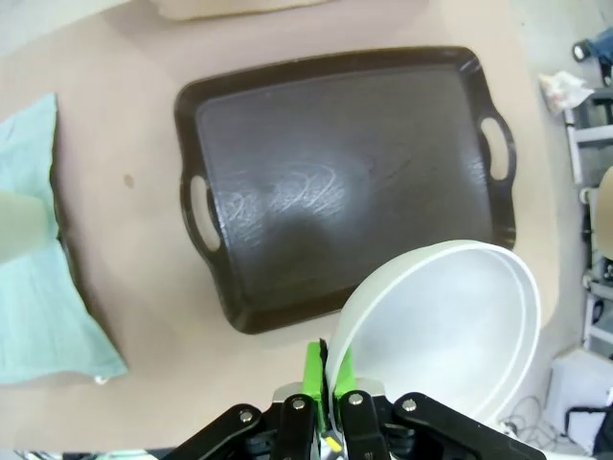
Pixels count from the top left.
Prompt: Tell me which of point (479, 348) and point (360, 68) is more distant from the lens.
Response: point (360, 68)

Prompt: How far into the scene is point (301, 176), counting from the camera, in cm?
Response: 38.6

Prompt: Please identify which of point (457, 337) and point (44, 105) is nearest the camera.
Response: point (457, 337)

Prompt: What is the depth value of point (204, 78), in cm?
Response: 35.4

Prompt: Work out how far point (319, 149) is from the camera's viewpoint. Measure in cm.
Response: 38.9

